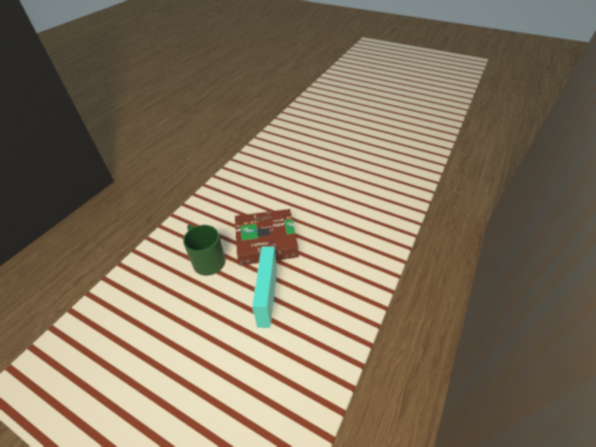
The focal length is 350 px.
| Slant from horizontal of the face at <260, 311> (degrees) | 90° |
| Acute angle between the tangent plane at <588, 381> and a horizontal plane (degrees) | 90° |
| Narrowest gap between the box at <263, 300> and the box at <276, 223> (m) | 0.02 meters |
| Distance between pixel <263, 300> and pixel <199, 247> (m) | 0.23 meters |
